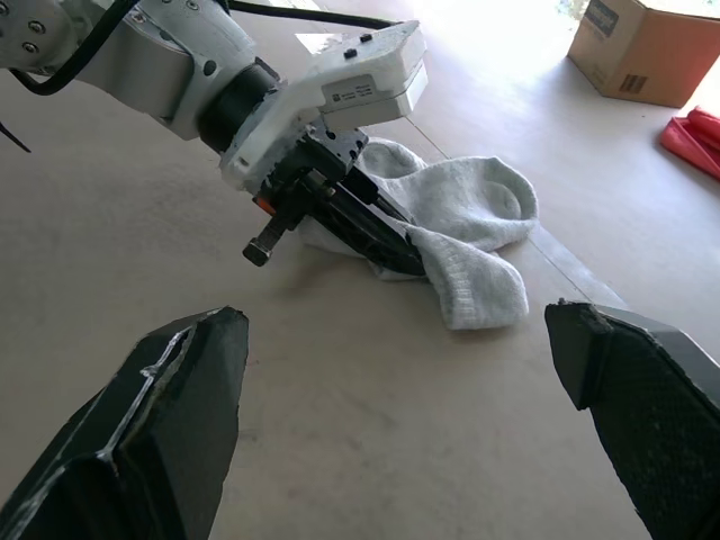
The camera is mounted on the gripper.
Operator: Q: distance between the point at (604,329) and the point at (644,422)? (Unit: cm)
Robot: 1.7
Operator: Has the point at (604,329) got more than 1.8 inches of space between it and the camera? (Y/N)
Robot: Y
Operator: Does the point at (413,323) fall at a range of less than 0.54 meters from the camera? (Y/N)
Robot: Y
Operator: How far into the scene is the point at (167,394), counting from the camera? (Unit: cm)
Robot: 6.3
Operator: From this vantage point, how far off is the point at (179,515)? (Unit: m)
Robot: 0.063
